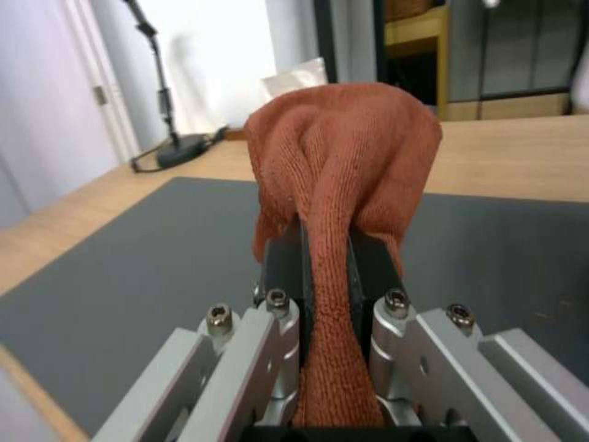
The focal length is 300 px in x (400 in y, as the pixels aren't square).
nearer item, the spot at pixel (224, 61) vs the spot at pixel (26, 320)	spot at pixel (26, 320)
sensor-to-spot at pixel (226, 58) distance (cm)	98.6
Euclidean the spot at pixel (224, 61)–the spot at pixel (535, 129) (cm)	86.1
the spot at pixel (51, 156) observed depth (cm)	97.1
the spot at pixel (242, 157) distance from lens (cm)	75.1
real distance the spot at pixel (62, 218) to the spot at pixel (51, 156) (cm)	35.8
